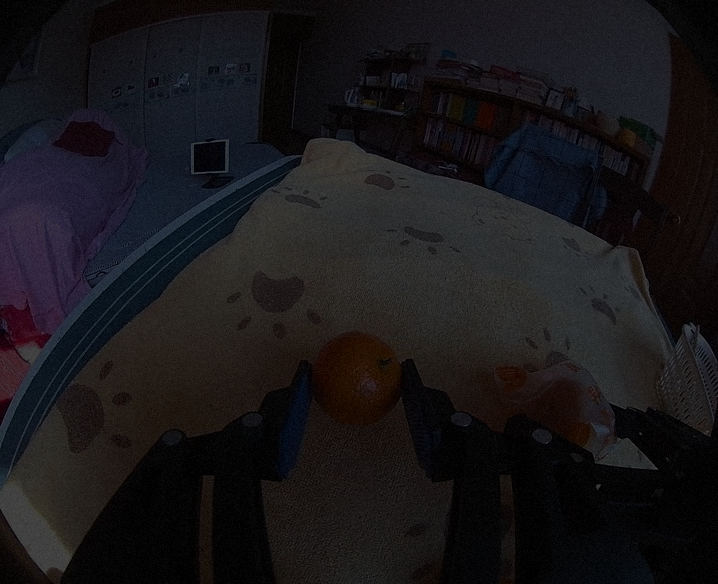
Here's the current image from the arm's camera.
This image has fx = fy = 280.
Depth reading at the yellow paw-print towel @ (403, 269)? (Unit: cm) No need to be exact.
The yellow paw-print towel @ (403, 269) sits about 23 cm away.
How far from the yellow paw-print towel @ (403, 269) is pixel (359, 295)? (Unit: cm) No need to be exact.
I get 5 cm.
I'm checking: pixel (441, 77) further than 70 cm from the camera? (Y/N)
Y.
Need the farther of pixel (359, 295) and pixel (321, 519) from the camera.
Pixel (359, 295) sits farther back.
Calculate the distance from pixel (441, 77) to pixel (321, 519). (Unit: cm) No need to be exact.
Straight line: 221 cm.
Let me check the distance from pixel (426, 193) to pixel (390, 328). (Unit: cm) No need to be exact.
I'd say 25 cm.
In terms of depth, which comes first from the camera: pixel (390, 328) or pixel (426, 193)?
pixel (390, 328)
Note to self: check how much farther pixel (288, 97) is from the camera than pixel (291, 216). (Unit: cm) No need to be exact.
Pixel (288, 97) is 407 cm farther back.
